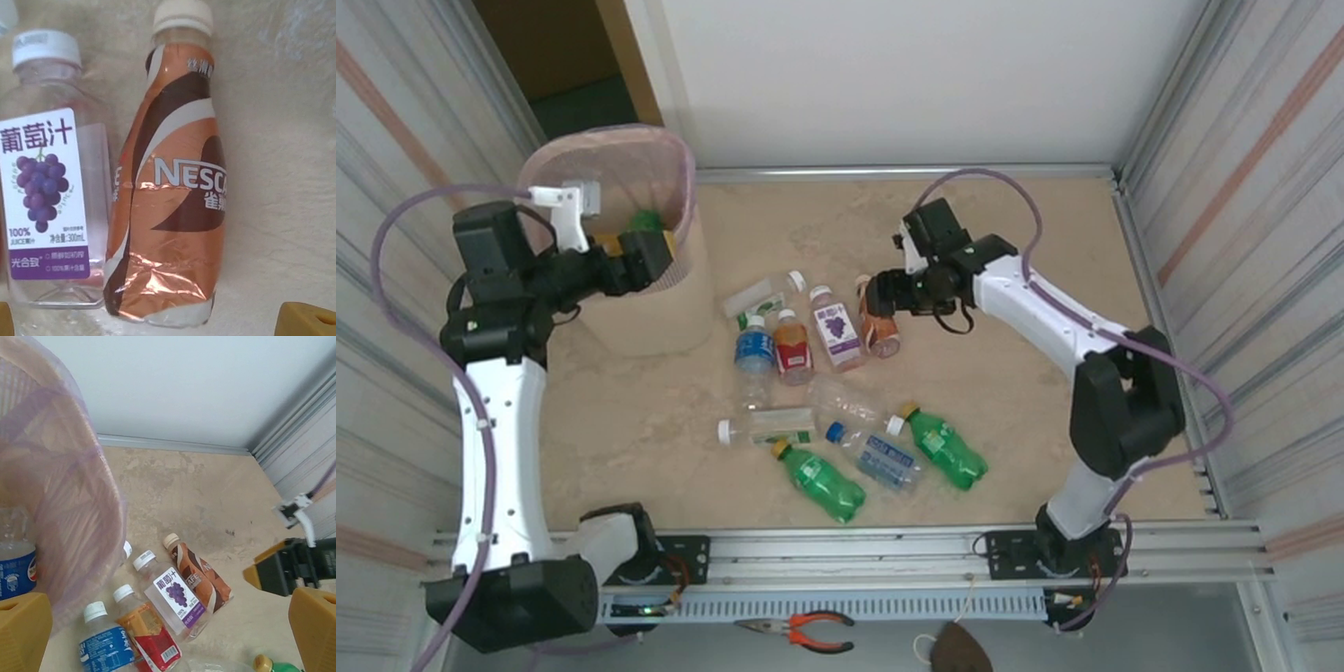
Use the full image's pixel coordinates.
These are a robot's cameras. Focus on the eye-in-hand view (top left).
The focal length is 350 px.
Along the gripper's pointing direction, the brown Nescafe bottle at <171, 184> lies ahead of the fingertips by 0.074 m.
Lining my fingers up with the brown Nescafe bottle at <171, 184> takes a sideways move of 0.012 m to the right.
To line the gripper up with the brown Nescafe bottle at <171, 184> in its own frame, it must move 0.004 m up.
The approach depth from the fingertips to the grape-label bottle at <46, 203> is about 0.103 m.
